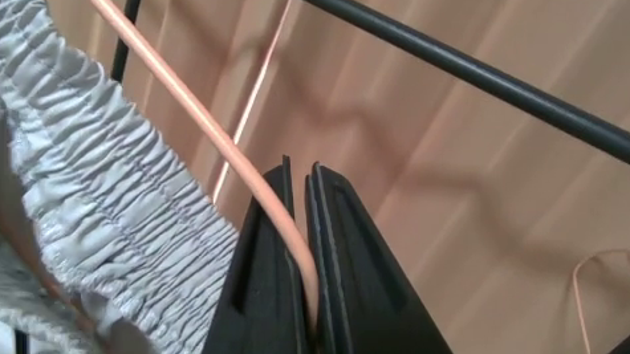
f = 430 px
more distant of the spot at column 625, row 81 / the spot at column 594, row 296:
the spot at column 594, row 296
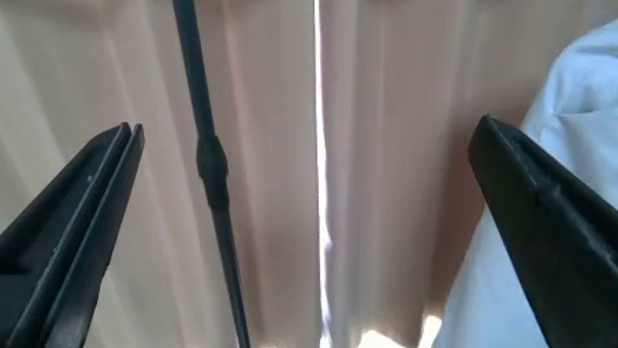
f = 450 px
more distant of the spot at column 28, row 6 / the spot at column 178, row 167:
the spot at column 178, row 167
